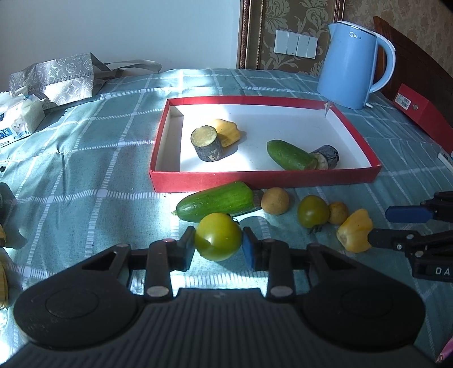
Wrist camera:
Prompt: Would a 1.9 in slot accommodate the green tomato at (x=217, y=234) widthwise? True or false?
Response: true

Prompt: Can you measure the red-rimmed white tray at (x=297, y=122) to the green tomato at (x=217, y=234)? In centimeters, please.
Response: approx. 30.1 cm

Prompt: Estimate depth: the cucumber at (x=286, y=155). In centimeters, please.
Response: approx. 25.1 cm

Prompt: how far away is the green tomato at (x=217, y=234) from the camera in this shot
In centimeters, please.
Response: approx. 13.2 cm

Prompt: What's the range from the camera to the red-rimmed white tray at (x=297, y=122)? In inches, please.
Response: approx. 14.0 in

